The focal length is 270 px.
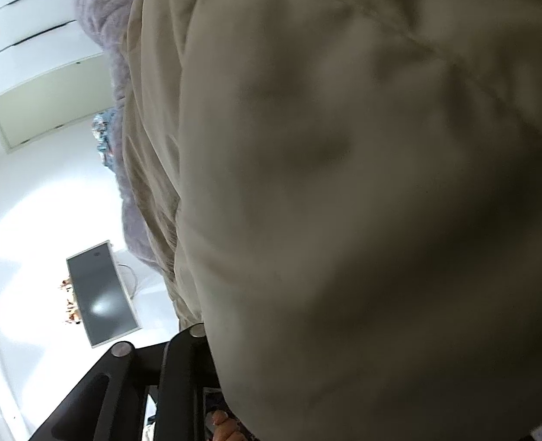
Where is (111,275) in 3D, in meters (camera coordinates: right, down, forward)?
(-1.214, 0.419, 1.740)

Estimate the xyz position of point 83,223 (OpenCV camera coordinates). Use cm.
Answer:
(-162.6, 3.8, 189.5)

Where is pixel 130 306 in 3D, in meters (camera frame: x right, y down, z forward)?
(-1.013, 0.620, 1.668)

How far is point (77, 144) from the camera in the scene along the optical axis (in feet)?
7.456

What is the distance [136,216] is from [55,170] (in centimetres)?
242.7

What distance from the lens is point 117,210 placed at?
2.059 m

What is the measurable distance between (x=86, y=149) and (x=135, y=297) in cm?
171.6

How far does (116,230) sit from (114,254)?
0.222m

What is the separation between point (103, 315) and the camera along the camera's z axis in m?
1.587

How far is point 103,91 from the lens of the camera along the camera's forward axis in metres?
2.011

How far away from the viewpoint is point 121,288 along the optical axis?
1.719m

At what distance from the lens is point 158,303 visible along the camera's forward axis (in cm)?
177.2

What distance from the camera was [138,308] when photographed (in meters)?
1.709

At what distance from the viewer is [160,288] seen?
1830 mm

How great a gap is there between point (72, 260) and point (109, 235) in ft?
1.289

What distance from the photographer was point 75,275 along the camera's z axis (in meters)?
1.648

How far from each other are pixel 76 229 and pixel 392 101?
8.118ft
